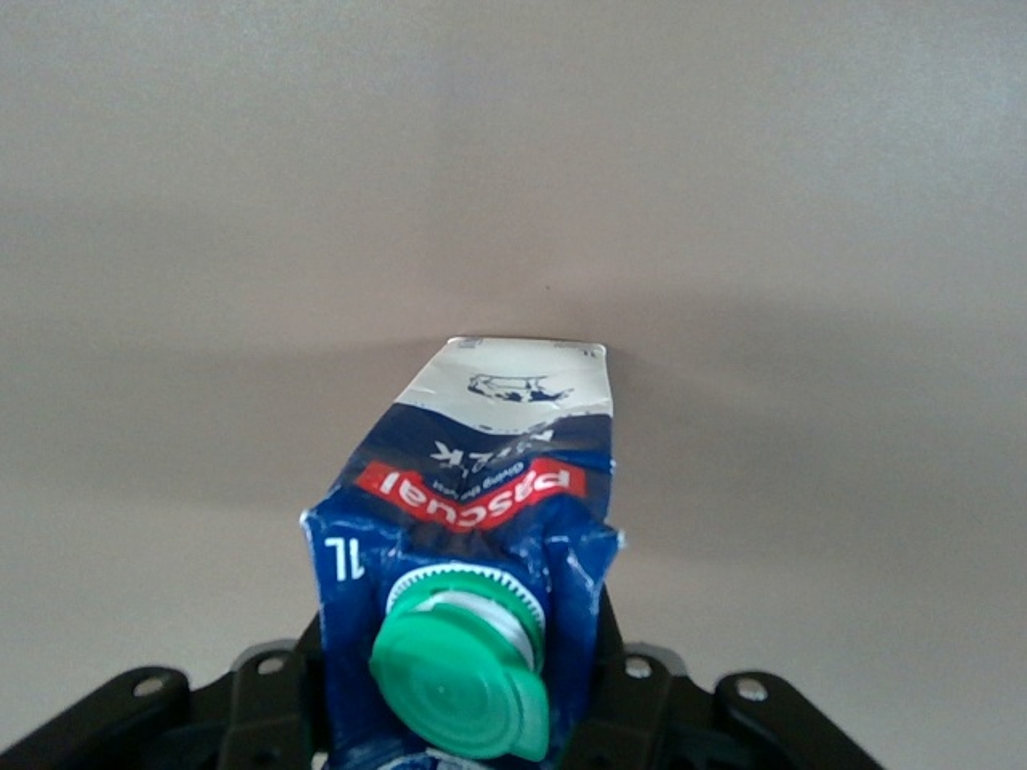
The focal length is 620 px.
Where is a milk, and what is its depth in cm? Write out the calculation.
Position in the image: (474, 530)
Opposite edges: (310, 553), (617, 553)
Size in the image = 617 − 310 = 307 px
Real size ≈ 5.6 cm
Depth = focal length × real size / size in the image = 620 × 5.6 / 307 = 11.3 cm
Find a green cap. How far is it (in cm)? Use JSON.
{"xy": [459, 666], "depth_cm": 10.3}
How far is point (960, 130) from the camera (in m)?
0.263
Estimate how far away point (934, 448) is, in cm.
31.6
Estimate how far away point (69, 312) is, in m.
0.290
